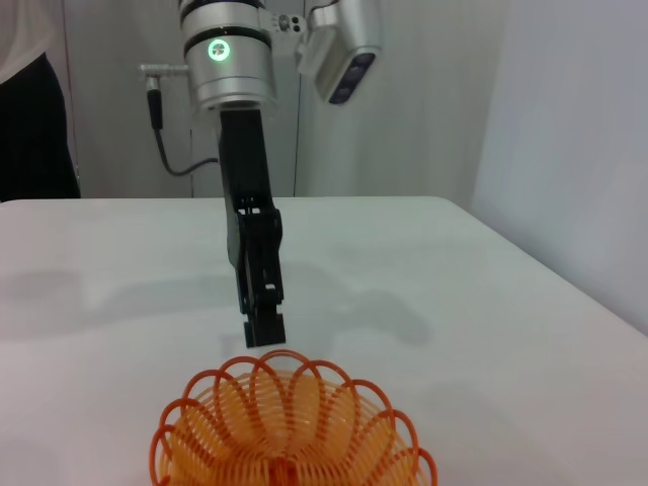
Input: Point (579, 361) is less than 20 cm from camera, true? Write 1 for yes and 0 for no.
Output: 0
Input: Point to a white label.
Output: No white label in view
Input: Find the basket. Give the pixel, then the depth in centimeters.
Output: (289, 426), 36.8 cm
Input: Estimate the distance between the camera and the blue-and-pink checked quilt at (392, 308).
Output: No blue-and-pink checked quilt visible
